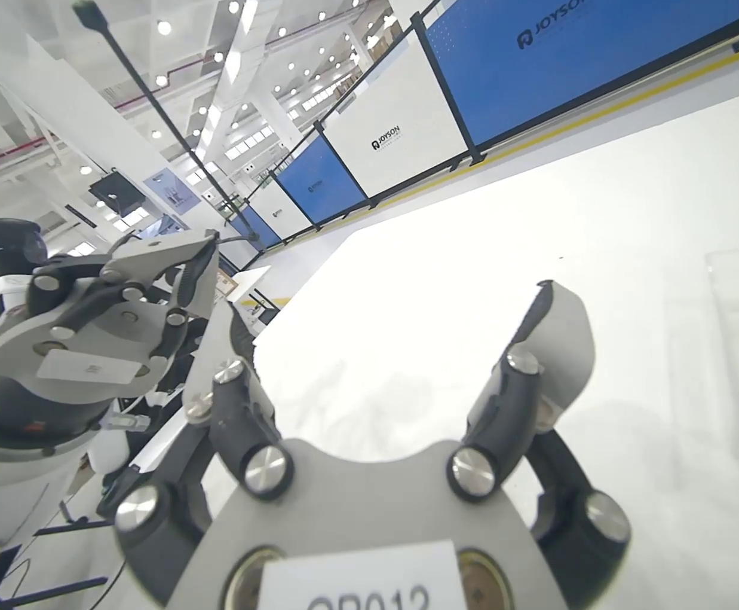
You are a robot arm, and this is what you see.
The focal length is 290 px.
Input: Which is nearer to the camera, would you say: point [457, 73] or point [245, 250]?
Output: Point [457, 73].
Input: How much farther from the camera is point [258, 153] than point [362, 203]?
Output: 2.21 metres.
Input: Point [376, 34] — depth?
Output: 4.93 metres.
Input: Point [595, 411] is how far from the camera?
Output: 0.16 metres.
